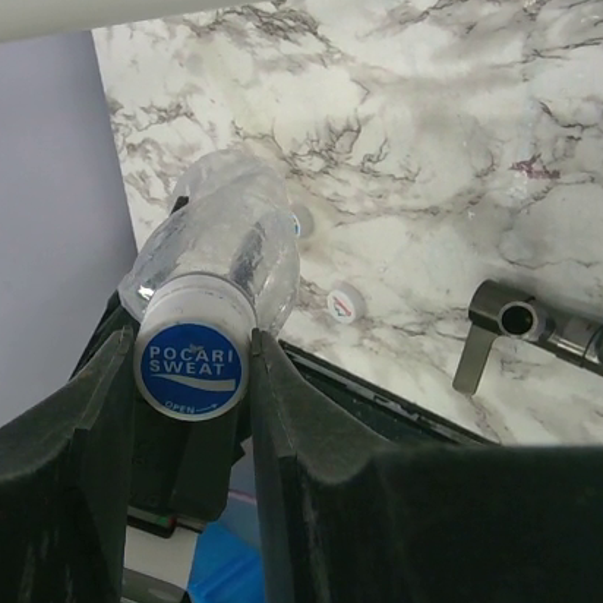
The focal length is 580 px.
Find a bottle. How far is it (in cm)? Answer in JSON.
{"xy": [212, 278], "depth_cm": 15.3}
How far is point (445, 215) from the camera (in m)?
0.386
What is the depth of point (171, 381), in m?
0.141
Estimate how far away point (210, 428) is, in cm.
23.6
